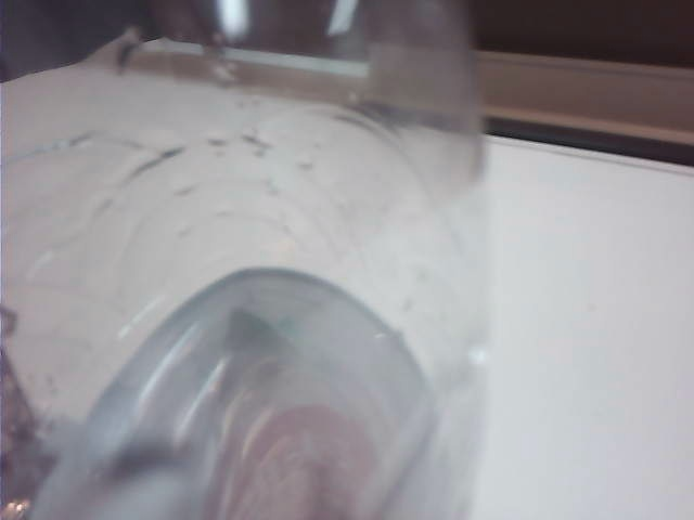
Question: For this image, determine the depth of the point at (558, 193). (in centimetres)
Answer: 38.1 centimetres

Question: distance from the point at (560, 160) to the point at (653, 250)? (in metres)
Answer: 0.142 metres

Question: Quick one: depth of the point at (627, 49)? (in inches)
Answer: 19.2 inches

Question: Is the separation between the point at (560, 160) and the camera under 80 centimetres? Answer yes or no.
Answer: Yes

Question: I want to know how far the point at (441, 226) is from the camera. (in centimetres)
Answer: 35.6 centimetres

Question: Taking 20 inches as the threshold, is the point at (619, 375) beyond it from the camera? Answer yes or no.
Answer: No

